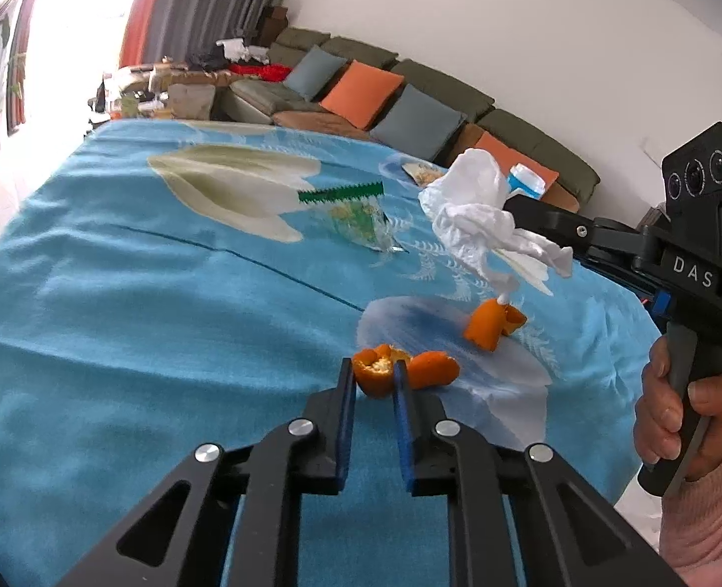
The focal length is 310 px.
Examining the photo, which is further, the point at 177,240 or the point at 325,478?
the point at 177,240

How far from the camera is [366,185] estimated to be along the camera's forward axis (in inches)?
7.85

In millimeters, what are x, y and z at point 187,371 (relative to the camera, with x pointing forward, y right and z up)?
(101, -66, -30)

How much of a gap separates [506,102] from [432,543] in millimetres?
1839

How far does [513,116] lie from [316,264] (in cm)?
162.4

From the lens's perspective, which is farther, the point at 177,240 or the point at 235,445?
the point at 177,240

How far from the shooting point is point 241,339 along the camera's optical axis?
0.120 m

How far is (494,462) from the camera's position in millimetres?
60

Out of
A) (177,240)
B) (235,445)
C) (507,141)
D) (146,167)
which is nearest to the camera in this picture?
(235,445)

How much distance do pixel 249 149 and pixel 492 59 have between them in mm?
1781

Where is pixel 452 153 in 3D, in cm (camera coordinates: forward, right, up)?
(136.7, 45.2, 69.7)

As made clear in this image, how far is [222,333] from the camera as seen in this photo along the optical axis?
119 mm

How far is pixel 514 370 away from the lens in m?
0.173

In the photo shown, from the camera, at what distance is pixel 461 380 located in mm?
153

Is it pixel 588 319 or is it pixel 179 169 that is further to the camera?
pixel 588 319

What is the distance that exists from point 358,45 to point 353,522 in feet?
7.782

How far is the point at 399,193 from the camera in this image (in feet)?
0.916

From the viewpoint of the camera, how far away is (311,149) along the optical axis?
280 mm

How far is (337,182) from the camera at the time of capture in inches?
9.75

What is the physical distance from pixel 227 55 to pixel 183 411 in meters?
2.773

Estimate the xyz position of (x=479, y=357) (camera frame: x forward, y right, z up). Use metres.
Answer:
(0.170, 0.070, -0.038)

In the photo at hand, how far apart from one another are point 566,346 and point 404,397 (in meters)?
0.202

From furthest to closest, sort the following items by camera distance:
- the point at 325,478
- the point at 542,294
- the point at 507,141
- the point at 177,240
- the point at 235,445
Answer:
the point at 507,141, the point at 542,294, the point at 177,240, the point at 235,445, the point at 325,478
